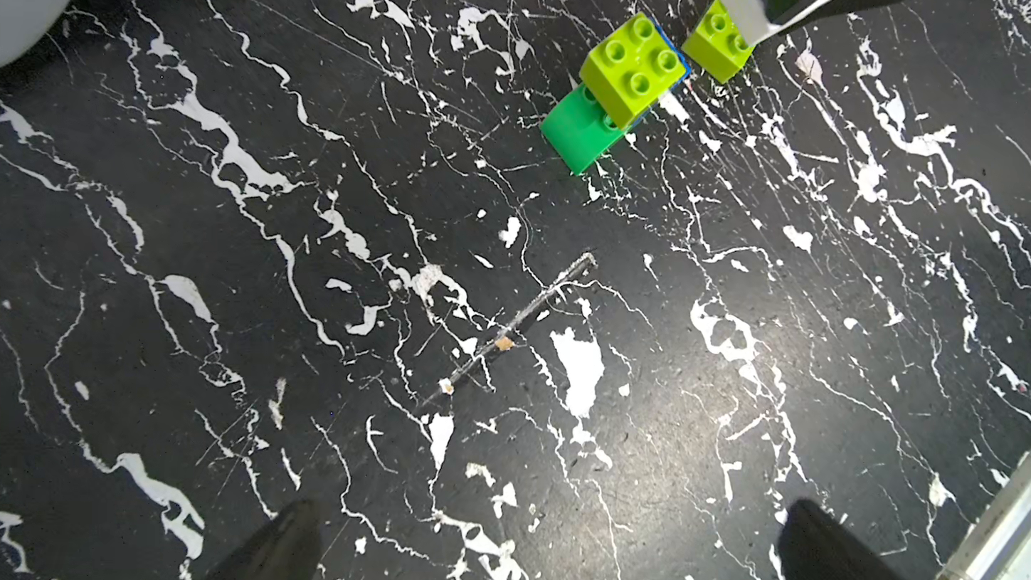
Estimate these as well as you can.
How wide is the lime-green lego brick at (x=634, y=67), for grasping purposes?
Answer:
36 mm.
